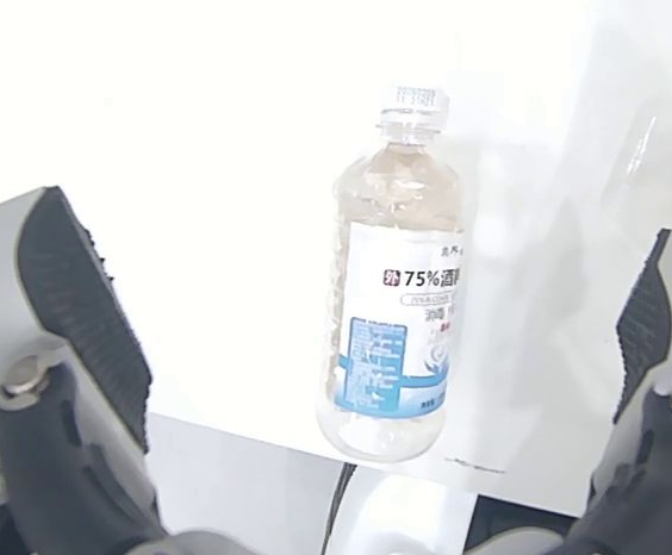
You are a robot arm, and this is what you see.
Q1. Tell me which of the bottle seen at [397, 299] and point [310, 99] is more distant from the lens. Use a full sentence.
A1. Of the two, the bottle seen at [397, 299] and point [310, 99], the farther is point [310, 99].

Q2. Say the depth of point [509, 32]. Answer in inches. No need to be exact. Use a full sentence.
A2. Measured from the camera, point [509, 32] is 11 inches away.

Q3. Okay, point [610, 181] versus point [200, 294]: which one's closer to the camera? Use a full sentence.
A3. Comparing how far point [610, 181] and point [200, 294] are from the camera, the nearer is point [610, 181].

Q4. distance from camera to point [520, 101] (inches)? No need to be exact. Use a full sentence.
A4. From where the picture was taken, point [520, 101] is about 11 inches away.

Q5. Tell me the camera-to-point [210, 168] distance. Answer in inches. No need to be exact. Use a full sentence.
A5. Point [210, 168] appears at a camera distance of 13 inches.

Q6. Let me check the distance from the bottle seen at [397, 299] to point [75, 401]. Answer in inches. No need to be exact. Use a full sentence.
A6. Point [75, 401] lies at a distance from the bottle seen at [397, 299] of about 7 inches.

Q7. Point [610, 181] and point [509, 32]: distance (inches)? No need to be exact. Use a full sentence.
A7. Taking depth into account, point [610, 181] and point [509, 32] are 4 inches apart.

